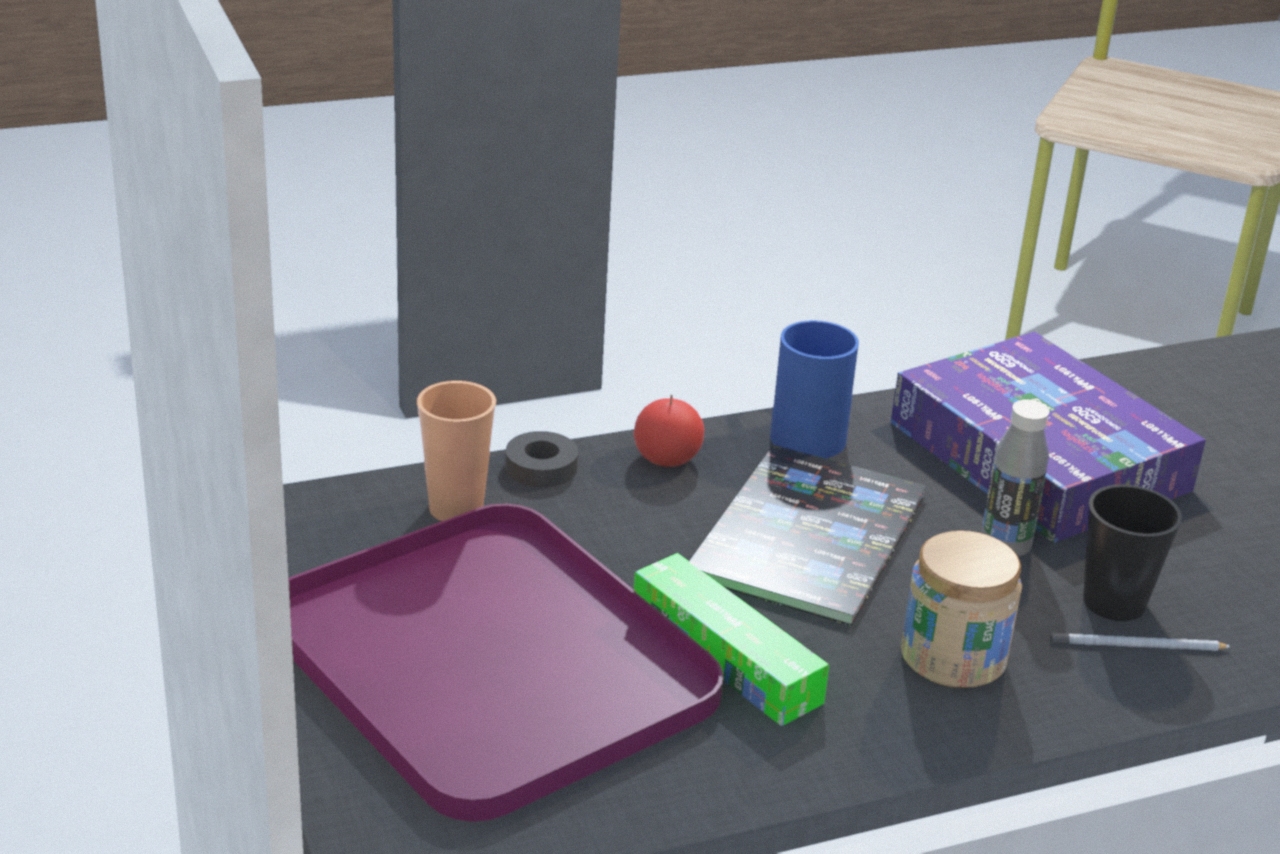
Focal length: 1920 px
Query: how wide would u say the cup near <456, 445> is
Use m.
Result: My estimate is 0.06 metres.
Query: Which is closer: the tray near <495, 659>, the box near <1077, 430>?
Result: It's the tray.
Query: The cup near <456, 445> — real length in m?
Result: Somewhere around 0.11 metres.
